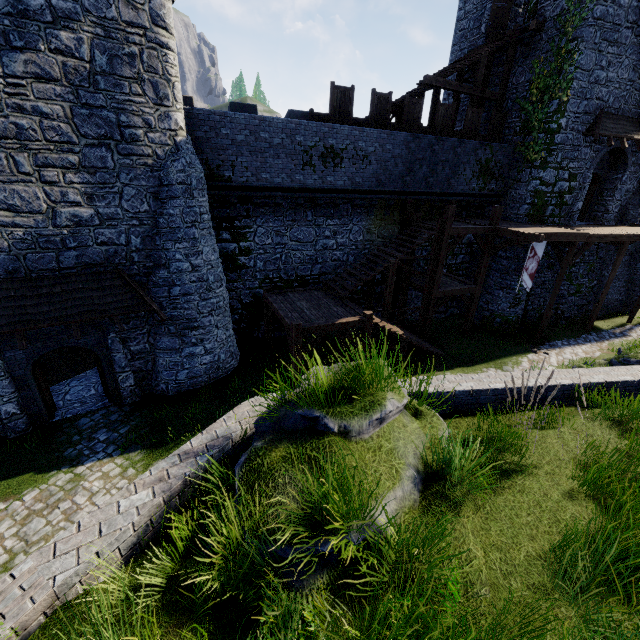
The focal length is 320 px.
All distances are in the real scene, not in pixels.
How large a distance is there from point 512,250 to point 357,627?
19.6 m

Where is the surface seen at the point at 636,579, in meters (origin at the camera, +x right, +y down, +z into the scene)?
(3.06, 2.51, 3.09)

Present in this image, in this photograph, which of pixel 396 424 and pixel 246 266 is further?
pixel 246 266

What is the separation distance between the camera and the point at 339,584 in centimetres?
300

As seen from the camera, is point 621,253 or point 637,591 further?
point 621,253

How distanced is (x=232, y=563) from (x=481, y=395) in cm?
512

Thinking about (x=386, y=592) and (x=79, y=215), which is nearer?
(x=386, y=592)

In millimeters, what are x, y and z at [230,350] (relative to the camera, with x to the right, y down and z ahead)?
(-3874, 1320, 13852)

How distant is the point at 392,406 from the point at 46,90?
1170 cm

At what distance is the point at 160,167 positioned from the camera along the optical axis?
413 inches

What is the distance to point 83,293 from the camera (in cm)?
1016

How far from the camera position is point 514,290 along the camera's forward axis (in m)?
18.1

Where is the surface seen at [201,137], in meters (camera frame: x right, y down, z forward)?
(-4.46, -6.87, 12.04)

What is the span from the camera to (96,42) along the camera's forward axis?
8648mm

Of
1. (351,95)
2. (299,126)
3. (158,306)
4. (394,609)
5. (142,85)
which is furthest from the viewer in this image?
(351,95)

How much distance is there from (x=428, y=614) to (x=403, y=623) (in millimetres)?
215

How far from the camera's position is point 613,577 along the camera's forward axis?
3.20 m

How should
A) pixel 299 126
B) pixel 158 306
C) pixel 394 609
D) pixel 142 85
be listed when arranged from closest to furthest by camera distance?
pixel 394 609 → pixel 142 85 → pixel 158 306 → pixel 299 126

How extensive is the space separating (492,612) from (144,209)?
12462 millimetres

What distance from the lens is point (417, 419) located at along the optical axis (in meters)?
4.86

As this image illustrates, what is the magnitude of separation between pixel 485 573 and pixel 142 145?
12.7m

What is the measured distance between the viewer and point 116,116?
9.42 metres

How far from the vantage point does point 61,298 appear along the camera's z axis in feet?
32.3
